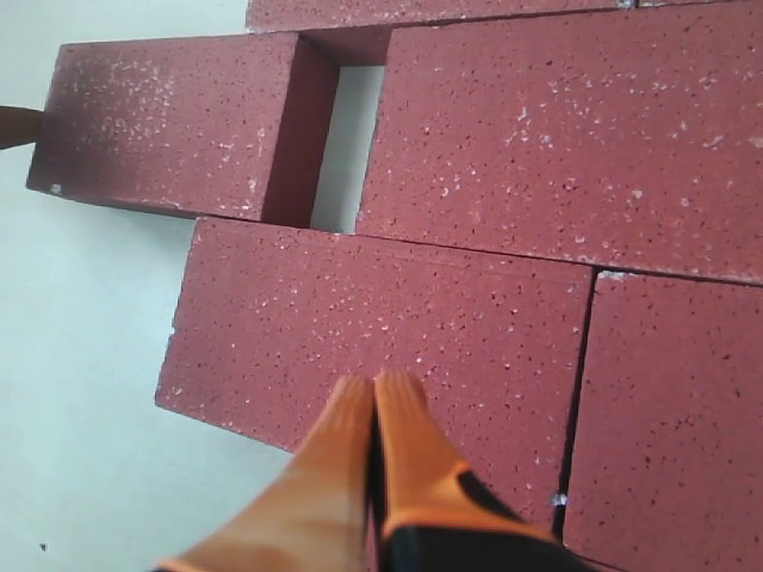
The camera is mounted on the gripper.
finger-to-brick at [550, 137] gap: 7.9 in.
